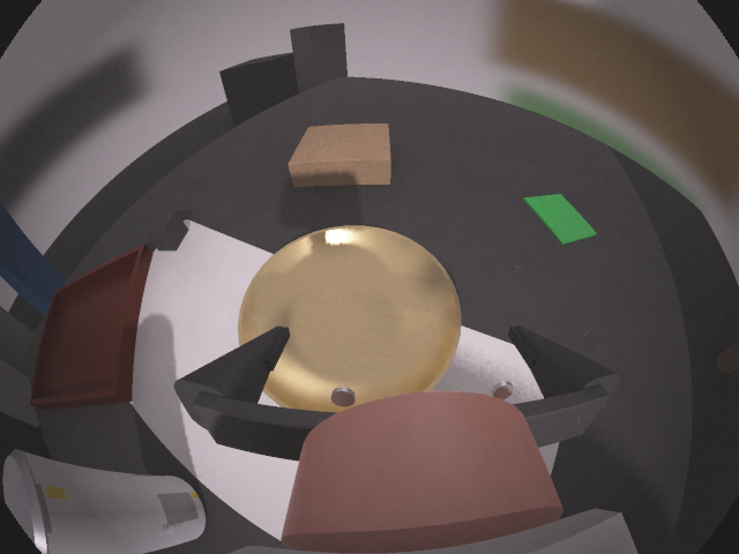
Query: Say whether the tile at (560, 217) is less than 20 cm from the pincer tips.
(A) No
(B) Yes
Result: (A)
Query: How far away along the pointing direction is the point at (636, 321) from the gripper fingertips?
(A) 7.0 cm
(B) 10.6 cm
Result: (A)
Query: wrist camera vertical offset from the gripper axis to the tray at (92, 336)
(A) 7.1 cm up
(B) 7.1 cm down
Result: (B)
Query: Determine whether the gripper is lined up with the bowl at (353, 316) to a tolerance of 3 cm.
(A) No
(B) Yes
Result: (A)
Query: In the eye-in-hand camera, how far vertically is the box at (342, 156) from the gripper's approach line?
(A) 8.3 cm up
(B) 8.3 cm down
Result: (A)
